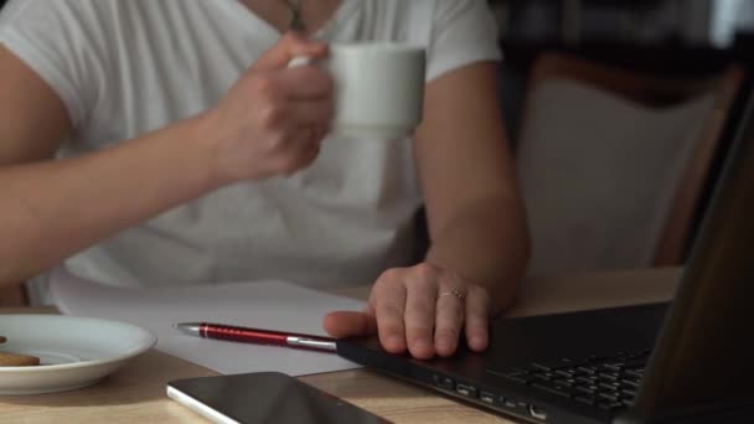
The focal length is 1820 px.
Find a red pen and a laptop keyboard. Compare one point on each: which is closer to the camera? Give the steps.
Red pen: at (256, 336), depth: about 138.8 cm
Laptop keyboard: at (587, 378), depth: about 122.1 cm
Compare the depths: 122.1 < 138.8
Closer to the camera: laptop keyboard
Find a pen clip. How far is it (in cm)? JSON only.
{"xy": [310, 344], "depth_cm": 137.5}
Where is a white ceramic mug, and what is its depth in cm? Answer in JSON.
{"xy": [376, 88], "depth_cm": 138.4}
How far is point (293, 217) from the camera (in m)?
1.935
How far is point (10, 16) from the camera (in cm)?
168.9
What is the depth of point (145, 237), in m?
1.880
